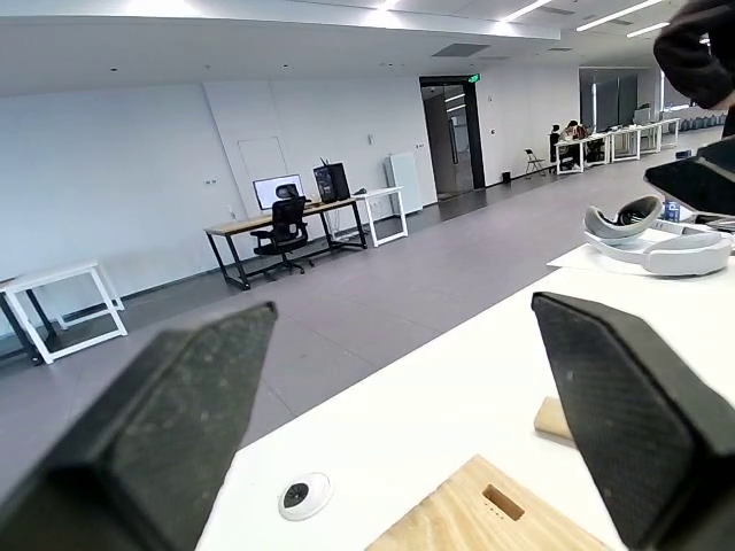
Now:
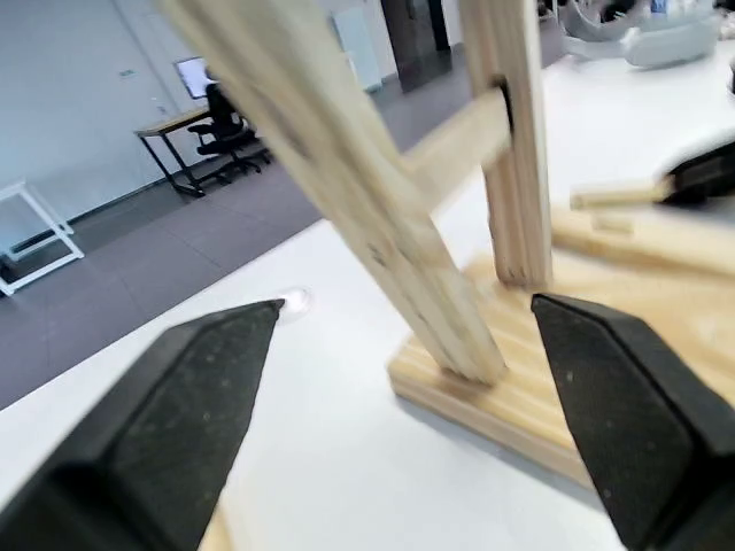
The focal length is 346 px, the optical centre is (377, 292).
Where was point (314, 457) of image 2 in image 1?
out of view
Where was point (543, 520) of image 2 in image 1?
out of view
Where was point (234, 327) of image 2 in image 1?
on the gripper
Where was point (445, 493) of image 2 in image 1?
out of view
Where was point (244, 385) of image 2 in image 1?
on the gripper
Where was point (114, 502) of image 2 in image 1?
on the gripper
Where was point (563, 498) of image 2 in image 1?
out of view
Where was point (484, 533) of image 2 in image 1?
out of view
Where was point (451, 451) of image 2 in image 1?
out of view
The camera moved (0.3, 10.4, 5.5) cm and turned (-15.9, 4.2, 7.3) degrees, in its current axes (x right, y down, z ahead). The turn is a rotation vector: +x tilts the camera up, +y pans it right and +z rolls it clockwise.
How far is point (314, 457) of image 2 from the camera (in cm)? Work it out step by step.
Match in image 1: out of view, so can't triangulate
Depth ~ 21.4 cm
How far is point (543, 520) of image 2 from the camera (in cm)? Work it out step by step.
Match in image 1: out of view, so can't triangulate
Depth ~ 15.9 cm
